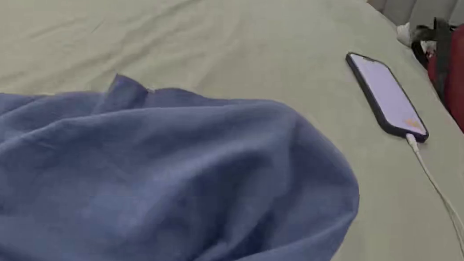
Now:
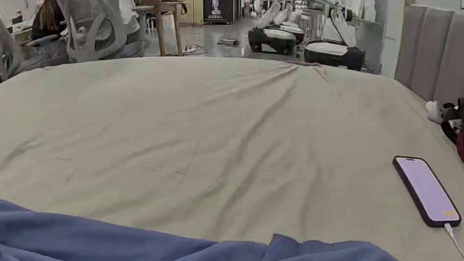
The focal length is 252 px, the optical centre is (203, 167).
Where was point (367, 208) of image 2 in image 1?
[302, 91]
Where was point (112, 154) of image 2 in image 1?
[14, 37]
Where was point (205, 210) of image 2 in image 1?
[83, 77]
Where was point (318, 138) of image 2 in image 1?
[256, 21]
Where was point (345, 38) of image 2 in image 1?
out of view
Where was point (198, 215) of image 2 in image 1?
[73, 81]
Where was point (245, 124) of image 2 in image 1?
[169, 4]
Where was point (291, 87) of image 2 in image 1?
out of view
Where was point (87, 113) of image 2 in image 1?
[9, 9]
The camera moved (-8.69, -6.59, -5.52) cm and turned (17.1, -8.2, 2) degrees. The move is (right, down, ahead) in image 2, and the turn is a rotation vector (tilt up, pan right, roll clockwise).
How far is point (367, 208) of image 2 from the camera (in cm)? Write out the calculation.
In image 1: (302, 91)
Lens distortion: too large to triangulate
Estimated depth ≈ 29.2 cm
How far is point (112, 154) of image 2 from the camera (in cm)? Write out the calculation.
In image 1: (14, 37)
Lens distortion: too large to triangulate
Estimated depth ≈ 40.8 cm
